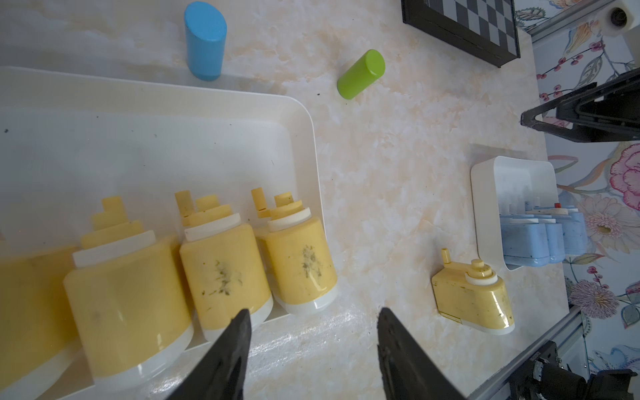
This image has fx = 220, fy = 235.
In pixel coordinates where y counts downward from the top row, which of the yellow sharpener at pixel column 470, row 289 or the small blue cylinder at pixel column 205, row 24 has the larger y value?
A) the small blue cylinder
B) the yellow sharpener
B
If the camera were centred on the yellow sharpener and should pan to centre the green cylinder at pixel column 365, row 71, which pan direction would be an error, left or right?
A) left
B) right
B
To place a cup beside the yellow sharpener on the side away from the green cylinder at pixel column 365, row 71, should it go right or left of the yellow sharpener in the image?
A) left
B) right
B
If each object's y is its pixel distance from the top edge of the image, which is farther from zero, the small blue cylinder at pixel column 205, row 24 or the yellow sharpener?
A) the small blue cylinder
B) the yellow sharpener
B
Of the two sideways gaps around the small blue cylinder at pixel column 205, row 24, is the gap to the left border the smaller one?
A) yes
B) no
A
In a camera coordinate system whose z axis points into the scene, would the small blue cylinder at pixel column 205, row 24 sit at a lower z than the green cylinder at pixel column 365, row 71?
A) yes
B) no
A
